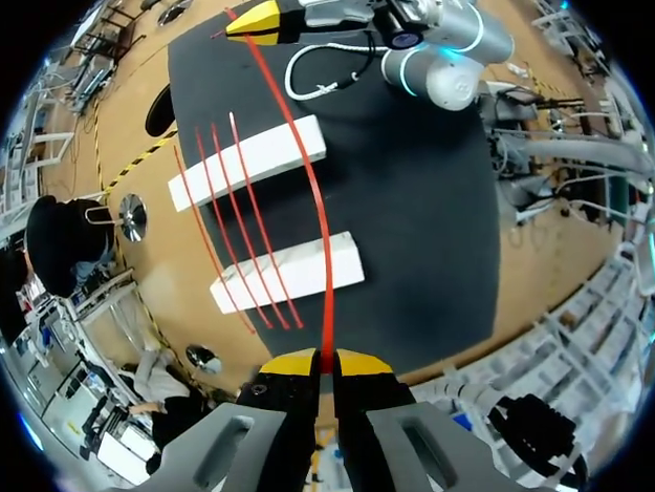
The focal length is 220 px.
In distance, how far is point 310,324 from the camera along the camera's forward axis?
522 millimetres

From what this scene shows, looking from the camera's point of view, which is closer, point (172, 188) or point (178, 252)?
point (172, 188)

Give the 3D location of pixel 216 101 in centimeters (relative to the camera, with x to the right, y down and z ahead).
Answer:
(-24.3, -32.0, 36.6)

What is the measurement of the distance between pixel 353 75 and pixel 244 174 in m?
0.231

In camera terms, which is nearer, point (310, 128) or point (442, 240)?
point (310, 128)

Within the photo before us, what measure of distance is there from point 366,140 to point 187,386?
70.50 inches

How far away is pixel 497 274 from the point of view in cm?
48.9

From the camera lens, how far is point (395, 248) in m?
0.469

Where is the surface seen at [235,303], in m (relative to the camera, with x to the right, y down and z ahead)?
(-0.173, 0.107, 0.381)

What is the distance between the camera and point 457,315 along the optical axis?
523mm

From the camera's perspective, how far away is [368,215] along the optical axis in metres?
0.449

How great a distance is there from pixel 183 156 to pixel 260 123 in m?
0.196

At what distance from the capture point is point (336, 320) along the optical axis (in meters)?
0.520

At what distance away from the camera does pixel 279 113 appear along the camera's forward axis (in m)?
0.384

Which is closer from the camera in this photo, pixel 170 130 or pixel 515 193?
pixel 515 193

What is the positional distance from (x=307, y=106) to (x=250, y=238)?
0.987 ft

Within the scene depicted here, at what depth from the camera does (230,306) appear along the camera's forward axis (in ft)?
1.255

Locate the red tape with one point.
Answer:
(320,202)
